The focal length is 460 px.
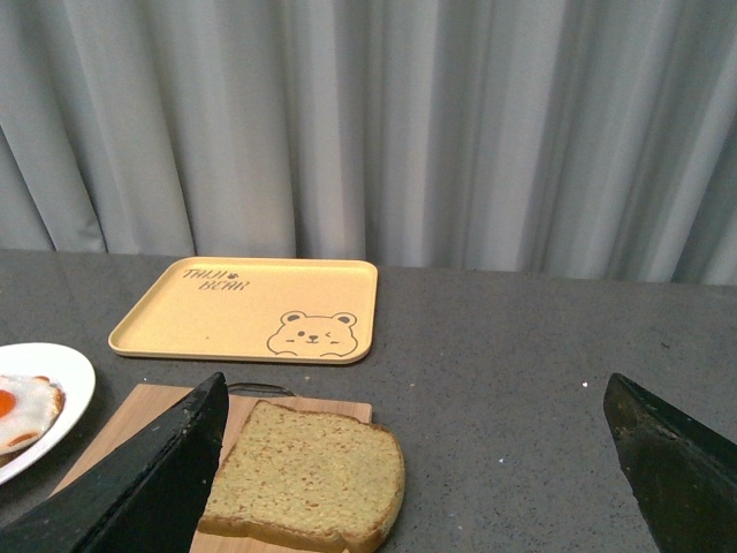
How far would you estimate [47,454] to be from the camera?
411mm

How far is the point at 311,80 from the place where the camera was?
0.600m

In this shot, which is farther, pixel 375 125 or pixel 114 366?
pixel 375 125

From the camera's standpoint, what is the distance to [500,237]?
697mm

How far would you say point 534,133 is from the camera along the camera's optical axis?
0.608 metres

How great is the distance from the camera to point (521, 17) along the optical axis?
553 millimetres

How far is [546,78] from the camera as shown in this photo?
571 millimetres

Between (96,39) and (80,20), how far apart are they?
0.97 inches

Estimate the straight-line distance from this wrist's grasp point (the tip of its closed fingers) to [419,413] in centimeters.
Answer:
37.1

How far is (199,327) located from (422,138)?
1.272 feet

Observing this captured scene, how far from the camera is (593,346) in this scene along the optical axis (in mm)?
545

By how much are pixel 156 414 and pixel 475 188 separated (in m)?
0.513

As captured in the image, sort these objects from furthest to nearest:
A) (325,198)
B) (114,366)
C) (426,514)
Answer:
(325,198) > (114,366) > (426,514)

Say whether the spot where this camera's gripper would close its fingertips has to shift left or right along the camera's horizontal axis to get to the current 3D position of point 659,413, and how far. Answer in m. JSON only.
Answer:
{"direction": "right", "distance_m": 0.045}

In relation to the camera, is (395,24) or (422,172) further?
(422,172)

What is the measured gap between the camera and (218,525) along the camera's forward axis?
0.323m

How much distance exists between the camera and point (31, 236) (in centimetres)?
74.6

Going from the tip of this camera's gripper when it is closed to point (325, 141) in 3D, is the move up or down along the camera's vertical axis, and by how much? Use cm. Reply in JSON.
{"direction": "up", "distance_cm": 21.8}

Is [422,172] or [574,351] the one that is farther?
[422,172]

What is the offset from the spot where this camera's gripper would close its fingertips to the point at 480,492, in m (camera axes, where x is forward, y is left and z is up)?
(0.276, -0.084, -0.151)

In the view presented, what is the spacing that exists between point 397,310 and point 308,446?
0.886 ft

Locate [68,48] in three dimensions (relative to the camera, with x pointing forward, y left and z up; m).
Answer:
(0.595, 0.394, 0.306)

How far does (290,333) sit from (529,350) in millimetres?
286

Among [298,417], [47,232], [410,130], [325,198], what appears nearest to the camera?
[298,417]

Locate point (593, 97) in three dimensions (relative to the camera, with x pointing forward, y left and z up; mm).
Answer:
(603, -298, 245)

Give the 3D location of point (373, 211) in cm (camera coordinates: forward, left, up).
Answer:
(72.0, -0.7, 11.1)

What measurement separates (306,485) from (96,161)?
0.592m
